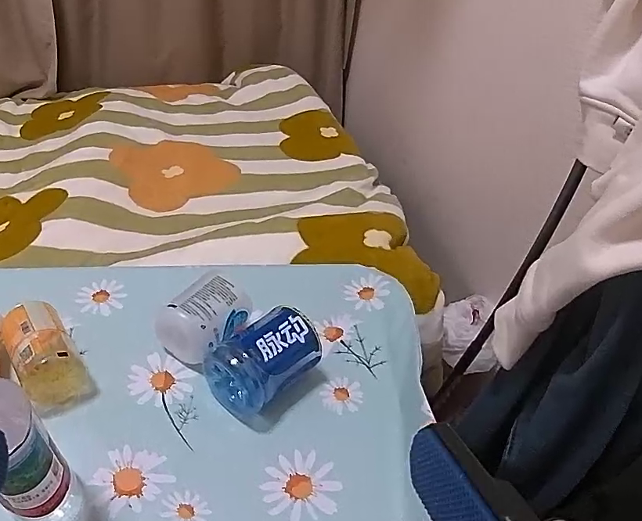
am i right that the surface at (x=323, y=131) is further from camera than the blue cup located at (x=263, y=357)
Yes
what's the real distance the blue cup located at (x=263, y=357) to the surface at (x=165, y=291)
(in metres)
The distance is about 0.175 metres.
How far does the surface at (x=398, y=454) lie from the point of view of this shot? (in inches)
It's roughly 15.3 inches from the lens.
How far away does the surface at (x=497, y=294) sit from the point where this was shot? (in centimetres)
Around 90.5 centimetres.
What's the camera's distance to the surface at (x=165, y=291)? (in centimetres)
It's roughly 49.2 centimetres from the lens.
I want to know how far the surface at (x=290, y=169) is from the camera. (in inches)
The depth is 42.1 inches.
